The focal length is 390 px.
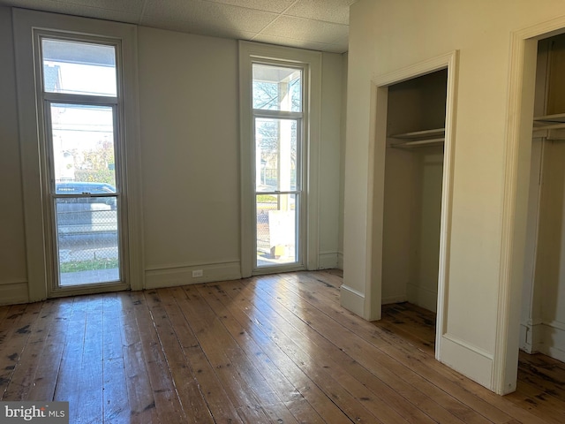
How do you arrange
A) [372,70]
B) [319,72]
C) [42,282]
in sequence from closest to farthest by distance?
[372,70] < [42,282] < [319,72]

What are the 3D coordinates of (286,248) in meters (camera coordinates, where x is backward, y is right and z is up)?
(-5.24, 0.05, -0.49)

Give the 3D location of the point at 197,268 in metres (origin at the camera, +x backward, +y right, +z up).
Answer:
(-4.68, -1.01, -0.68)

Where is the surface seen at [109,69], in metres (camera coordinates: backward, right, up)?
(-4.19, -1.83, 1.51)

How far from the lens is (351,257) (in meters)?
3.74

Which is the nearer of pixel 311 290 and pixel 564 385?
pixel 564 385

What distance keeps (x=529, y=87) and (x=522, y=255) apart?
0.97m

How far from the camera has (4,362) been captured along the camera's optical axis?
272 cm

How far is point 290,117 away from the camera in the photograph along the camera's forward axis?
16.6 feet

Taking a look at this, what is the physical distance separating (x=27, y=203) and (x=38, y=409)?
2.36 metres

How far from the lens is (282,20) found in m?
3.99

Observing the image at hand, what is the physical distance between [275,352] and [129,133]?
9.16 ft

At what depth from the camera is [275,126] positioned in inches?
197

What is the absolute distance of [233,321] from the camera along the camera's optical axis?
350cm

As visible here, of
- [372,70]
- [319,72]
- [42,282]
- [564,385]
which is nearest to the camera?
[564,385]

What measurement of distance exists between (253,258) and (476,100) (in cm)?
326

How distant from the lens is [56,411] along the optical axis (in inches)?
86.3

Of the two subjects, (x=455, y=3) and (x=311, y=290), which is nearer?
(x=455, y=3)

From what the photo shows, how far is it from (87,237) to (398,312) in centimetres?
330

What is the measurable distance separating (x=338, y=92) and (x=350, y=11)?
162cm

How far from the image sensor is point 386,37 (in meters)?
3.21

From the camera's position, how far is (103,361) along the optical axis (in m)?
2.75

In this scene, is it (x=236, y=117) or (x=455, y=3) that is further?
(x=236, y=117)
